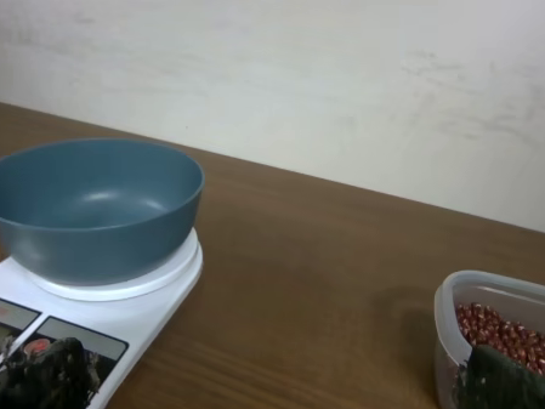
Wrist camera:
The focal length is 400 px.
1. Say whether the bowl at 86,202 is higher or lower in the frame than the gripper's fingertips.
Higher.
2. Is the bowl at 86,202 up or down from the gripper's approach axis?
down
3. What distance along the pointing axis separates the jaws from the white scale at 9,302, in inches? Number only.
6.6
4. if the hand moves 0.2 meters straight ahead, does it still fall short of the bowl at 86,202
Yes.
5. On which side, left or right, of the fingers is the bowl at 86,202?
left
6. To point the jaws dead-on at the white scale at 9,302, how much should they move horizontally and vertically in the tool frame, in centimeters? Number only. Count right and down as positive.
-20.4, 10.9
